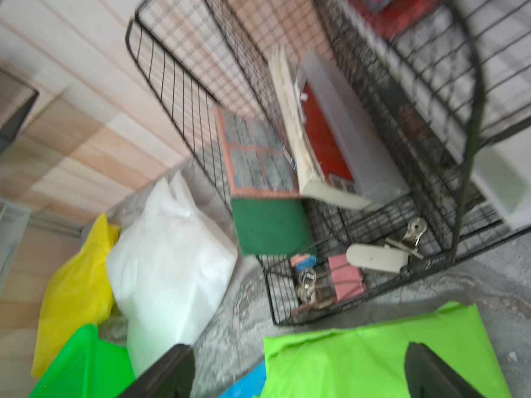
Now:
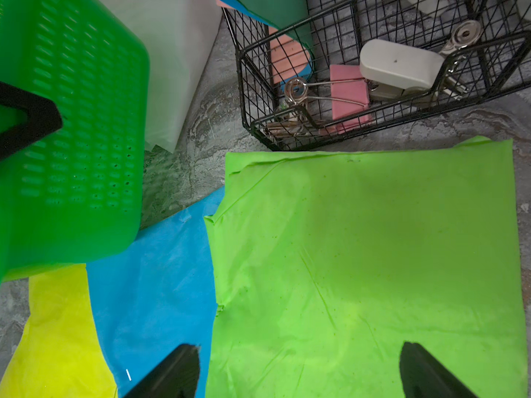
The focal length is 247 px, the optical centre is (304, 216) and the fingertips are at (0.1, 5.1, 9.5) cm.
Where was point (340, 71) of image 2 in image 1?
[336, 261]
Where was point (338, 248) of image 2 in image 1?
out of view
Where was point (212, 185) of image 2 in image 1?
[255, 355]
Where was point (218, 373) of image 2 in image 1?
out of view
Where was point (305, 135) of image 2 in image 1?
[321, 310]
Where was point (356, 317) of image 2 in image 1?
out of view
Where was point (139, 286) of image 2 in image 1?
out of view
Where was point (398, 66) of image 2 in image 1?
[374, 261]
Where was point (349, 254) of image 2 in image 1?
out of view
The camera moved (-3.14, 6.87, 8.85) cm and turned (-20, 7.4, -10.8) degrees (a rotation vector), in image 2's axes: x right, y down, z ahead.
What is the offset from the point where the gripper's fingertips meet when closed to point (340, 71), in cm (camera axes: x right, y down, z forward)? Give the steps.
Same point in image 1: (336, 261)
Lens distortion: small, but non-square pixels can throw off triangulation
Depth ≈ 21.9 cm
Right of the camera ≈ 3.1 cm
Down from the camera ≈ -12.0 cm
From the fingertips = (right, down, depth) − fingertips = (3.1, -12.0, 21.9) − (0.1, 5.1, 9.5) = (3.0, -17.1, 12.4) cm
Would the fingertips close on that exact spot? no
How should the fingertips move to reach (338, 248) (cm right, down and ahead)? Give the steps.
Same point in image 1: out of view, so can't triangulate
Depth ≈ 18.7 cm
Right of the camera ≈ 2.5 cm
Down from the camera ≈ 2.2 cm
From the fingertips = (right, down, depth) − fingertips = (2.5, 2.2, 18.7) − (0.1, 5.1, 9.5) = (2.4, -2.9, 9.2) cm
Would the fingertips close on that exact spot? no
